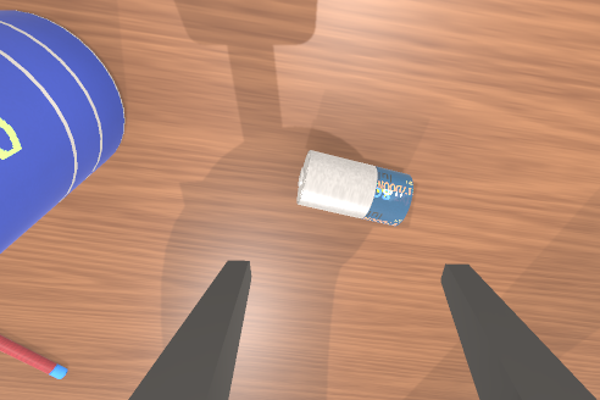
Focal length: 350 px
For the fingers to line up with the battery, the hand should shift 0.7 cm right.
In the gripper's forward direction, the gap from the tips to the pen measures 6.3 cm.
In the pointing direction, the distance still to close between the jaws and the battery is 5.2 cm.
